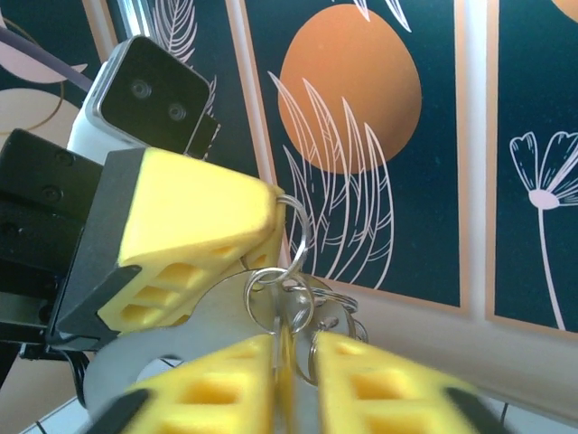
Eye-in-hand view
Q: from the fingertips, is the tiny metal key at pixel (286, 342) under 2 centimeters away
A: yes
